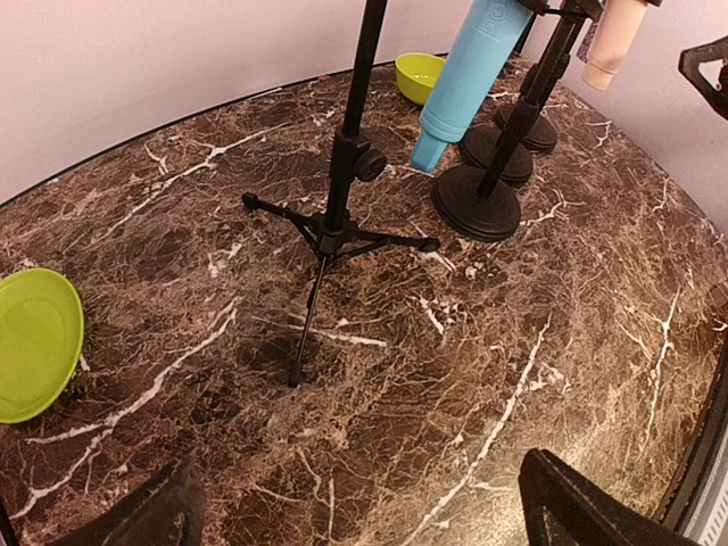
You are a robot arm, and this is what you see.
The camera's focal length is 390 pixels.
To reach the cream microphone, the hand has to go right.
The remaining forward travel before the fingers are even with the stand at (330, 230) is 0.227 m.
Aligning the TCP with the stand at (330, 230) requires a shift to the left.
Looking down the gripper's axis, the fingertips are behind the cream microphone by 0.211 m.
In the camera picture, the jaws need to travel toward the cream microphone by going up.
